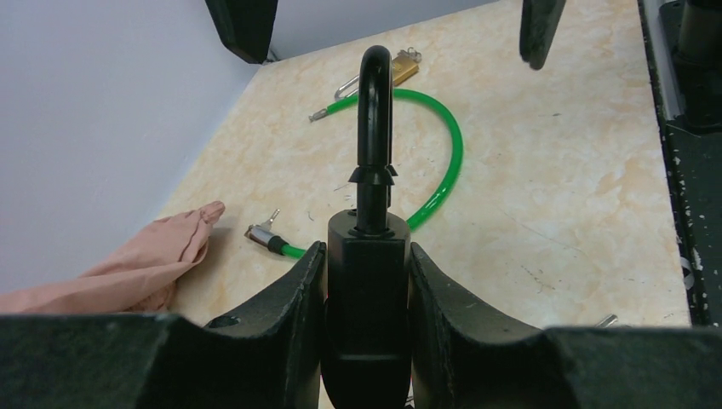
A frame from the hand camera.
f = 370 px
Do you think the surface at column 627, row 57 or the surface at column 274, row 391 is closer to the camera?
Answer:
surface at column 274, row 391
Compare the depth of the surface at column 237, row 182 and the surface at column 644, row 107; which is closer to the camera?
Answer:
surface at column 644, row 107
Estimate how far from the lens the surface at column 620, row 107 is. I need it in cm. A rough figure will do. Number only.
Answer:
37
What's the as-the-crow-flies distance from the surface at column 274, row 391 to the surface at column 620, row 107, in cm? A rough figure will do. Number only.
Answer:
43
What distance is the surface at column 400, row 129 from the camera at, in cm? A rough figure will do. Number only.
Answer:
49
